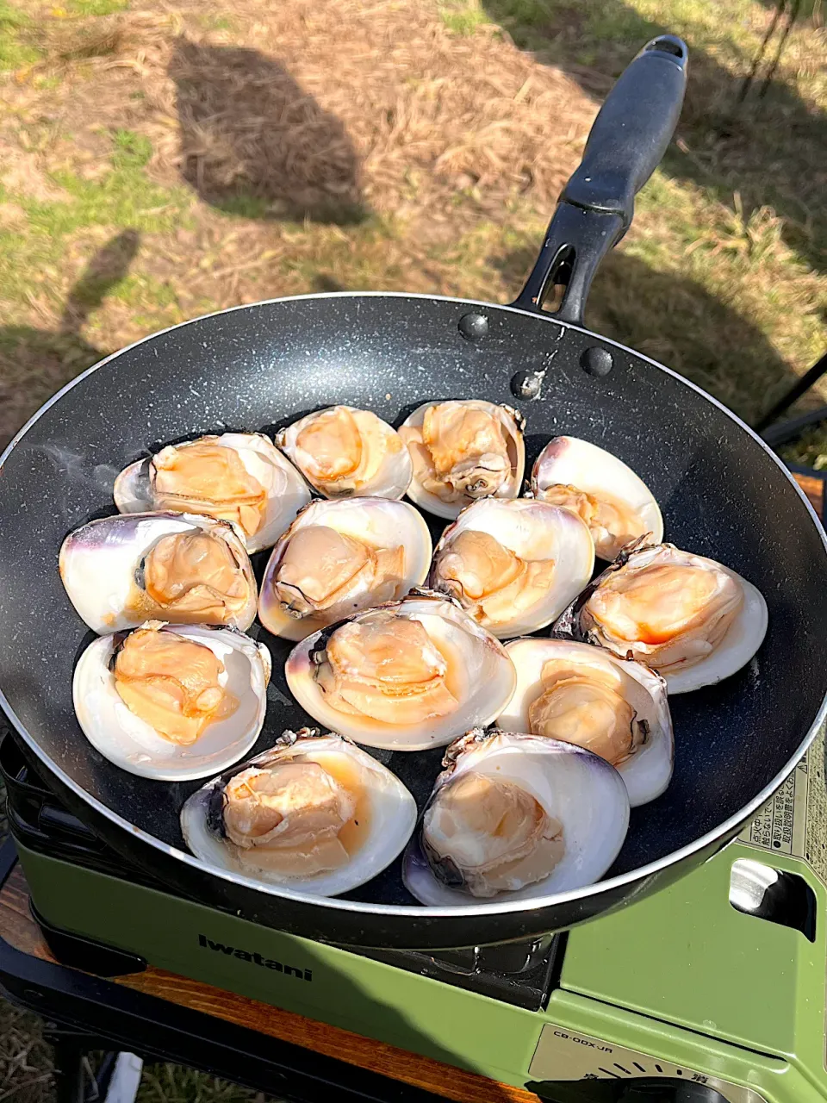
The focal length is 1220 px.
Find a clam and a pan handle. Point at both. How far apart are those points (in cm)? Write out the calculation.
Clam: pixel (302, 816), depth ≈ 37.0 cm
Pan handle: pixel (610, 176), depth ≈ 48.7 cm
Offset across the image ≈ 25.7 cm
Depth offset = 48.7 - 37.0 = 11.7 cm
Straight-line distance = √(offset across the image² + depth offset²) = √(25.7² + 11.7²) = 28.2 cm
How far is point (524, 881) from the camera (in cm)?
36.2
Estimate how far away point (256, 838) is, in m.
0.365
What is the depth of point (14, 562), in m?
0.420
